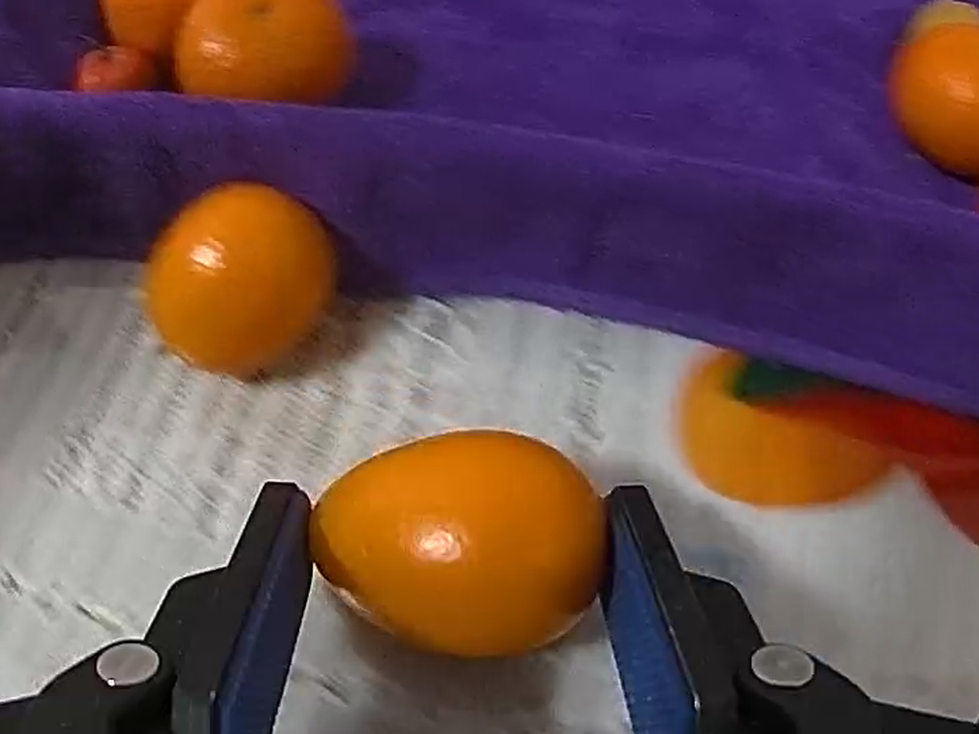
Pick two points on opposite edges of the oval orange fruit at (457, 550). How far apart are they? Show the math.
Actual span: about 3.1 cm
Endpoints: (457, 431), (457, 657)
Span in pixels = 657 - 431 = 226 px
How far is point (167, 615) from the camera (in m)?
0.087
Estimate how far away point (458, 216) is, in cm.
14.8
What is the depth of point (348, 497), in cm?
11.3
